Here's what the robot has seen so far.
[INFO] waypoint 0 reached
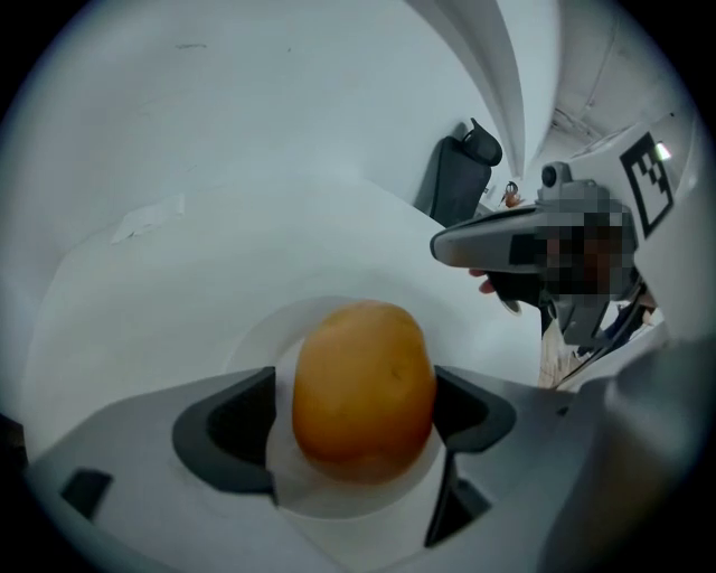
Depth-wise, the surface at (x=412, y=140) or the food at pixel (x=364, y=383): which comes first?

The food at pixel (x=364, y=383)

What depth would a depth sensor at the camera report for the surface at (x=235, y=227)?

189 mm

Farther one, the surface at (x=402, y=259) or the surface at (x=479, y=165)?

The surface at (x=479, y=165)

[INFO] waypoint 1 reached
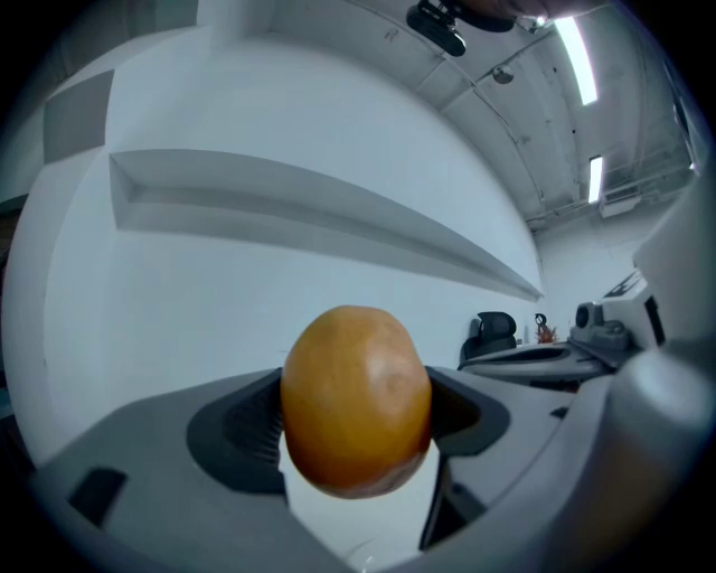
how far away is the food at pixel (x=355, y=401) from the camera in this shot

46 mm

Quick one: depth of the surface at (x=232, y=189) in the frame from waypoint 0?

252 mm

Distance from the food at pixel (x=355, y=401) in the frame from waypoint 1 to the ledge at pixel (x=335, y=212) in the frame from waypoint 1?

557 mm

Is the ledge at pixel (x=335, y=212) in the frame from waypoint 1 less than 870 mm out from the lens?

Yep

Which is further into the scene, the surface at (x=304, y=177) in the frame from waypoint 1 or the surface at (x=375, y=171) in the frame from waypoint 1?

The surface at (x=375, y=171) in the frame from waypoint 1

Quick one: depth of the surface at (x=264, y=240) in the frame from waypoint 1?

418 mm

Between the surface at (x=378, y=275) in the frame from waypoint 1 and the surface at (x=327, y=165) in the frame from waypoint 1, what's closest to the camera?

The surface at (x=327, y=165) in the frame from waypoint 1

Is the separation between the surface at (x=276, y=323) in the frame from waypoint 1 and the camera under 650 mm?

Yep

